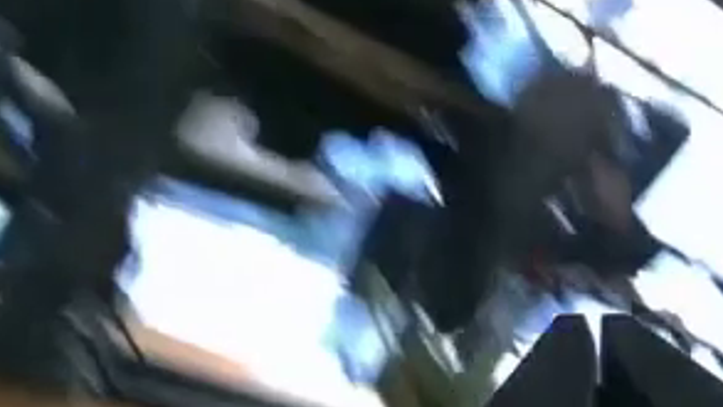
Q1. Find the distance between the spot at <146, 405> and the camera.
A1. 78 cm

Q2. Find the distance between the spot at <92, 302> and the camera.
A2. 81 cm

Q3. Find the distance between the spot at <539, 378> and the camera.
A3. 8 cm

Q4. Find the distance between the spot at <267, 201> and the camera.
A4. 124 cm

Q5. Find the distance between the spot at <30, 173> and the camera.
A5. 103 cm

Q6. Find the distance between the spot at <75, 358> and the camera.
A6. 77 cm

